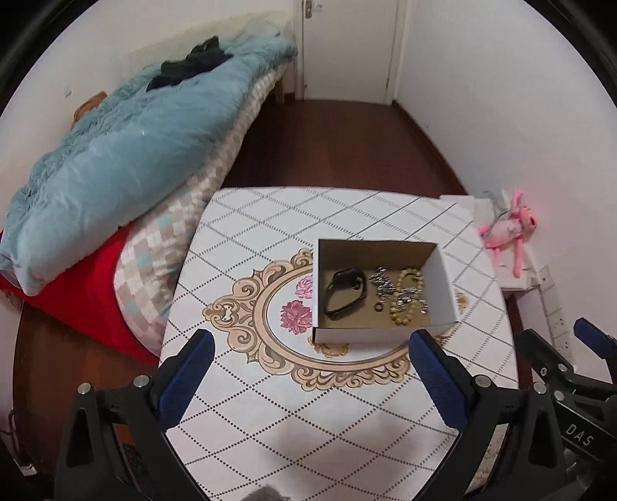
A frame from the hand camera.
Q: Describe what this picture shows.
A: A robot's grippers reach toward a table with a patterned cover, where an open box holds a black wristband and beaded jewellery, in a room with a bed and a closed white door.
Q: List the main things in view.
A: Bed, teal quilt, table, open box, wristband, beaded jewellery, pink toy, door
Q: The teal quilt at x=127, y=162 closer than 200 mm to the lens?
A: No.
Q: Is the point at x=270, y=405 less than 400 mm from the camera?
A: Yes.
